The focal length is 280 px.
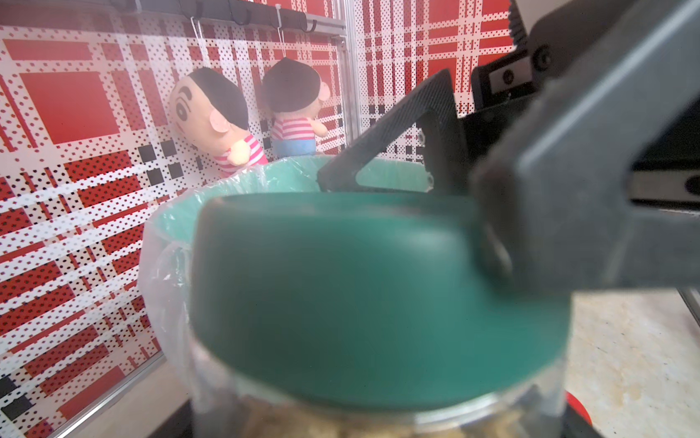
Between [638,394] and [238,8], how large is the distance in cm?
75.1

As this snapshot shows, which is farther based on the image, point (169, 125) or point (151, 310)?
point (169, 125)

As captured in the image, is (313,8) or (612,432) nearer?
(612,432)

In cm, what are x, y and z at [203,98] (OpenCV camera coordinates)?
(-19.1, -14.9, 38.5)

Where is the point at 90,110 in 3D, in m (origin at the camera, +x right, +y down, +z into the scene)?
(-0.324, -0.128, 0.379)

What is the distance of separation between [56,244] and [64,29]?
0.238m

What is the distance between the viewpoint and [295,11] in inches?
21.98

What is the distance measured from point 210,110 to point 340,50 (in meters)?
0.483

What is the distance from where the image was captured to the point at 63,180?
1.227 feet

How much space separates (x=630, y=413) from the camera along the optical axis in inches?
11.62

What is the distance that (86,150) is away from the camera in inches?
15.16

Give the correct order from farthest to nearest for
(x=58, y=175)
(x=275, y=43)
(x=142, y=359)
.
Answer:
(x=275, y=43) > (x=142, y=359) > (x=58, y=175)

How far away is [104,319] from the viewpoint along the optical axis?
17.28 inches

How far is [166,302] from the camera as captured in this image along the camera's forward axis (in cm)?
18.6

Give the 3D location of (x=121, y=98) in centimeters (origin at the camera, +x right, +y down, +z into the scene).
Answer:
(-30.6, -15.2, 40.2)

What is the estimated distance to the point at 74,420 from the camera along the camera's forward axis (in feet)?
1.373

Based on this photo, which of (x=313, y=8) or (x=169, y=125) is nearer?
(x=169, y=125)

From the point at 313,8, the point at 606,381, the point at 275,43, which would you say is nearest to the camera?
the point at 606,381

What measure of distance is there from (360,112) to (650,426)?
0.788m

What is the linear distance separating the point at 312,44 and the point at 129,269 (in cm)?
55.7

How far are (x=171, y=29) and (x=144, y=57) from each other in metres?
0.058

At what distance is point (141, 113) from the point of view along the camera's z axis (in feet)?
1.392

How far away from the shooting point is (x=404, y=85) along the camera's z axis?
2.338ft
